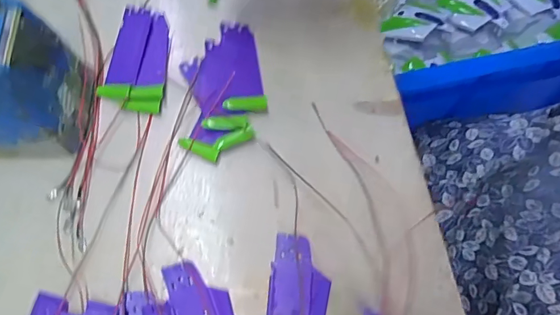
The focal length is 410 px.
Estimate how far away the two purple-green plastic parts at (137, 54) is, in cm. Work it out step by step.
Edges: (160, 13), (125, 109)
True span ~ 7.9 cm
Apparent span = sqrt((160 - 125)**2 + (109 - 13)**2) = 102 px
Depth = focal length * true span / apparent span = 410 * 7.9 / 102 = 31.8 cm
